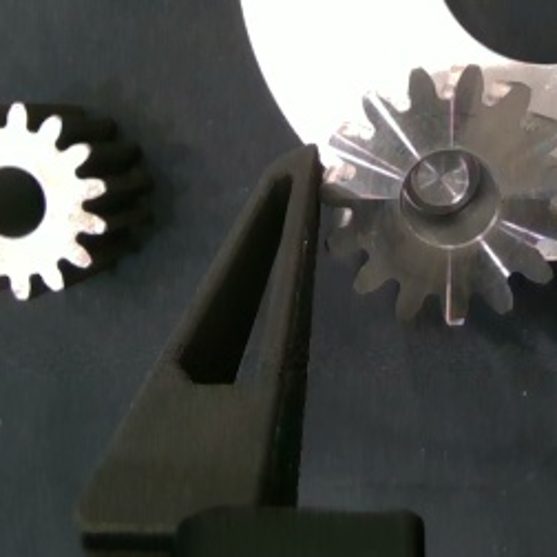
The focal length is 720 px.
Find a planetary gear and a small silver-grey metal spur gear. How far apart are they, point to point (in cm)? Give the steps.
Planetary gear: at (16, 204), depth ≈ 15.8 cm
Small silver-grey metal spur gear: at (449, 182), depth ≈ 12.1 cm
Gap in the image plane ≈ 9.2 cm
Depth gap = 15.8 − 12.1 = 3.7 cm
Distance = √(gap in the image plane² + depth gap²) = √(9.2² + 3.7²) = 9.9 cm
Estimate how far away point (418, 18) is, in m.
0.157
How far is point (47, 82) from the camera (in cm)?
17.2
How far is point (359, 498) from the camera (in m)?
0.180
